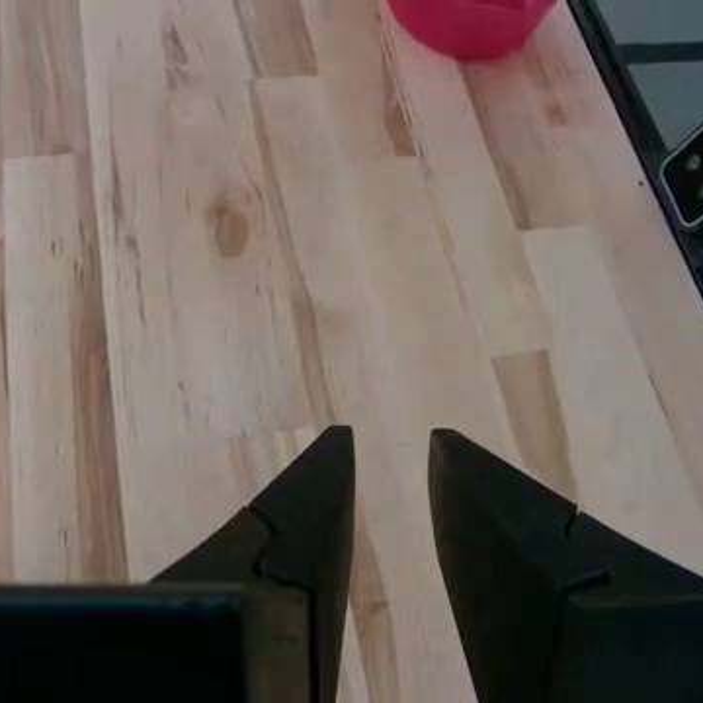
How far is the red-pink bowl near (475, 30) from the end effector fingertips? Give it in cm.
36.0 cm
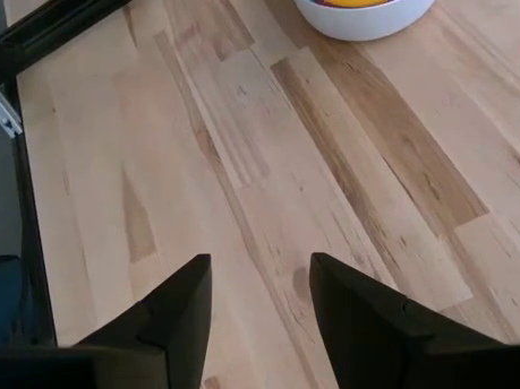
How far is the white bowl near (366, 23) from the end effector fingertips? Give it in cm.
30.4 cm
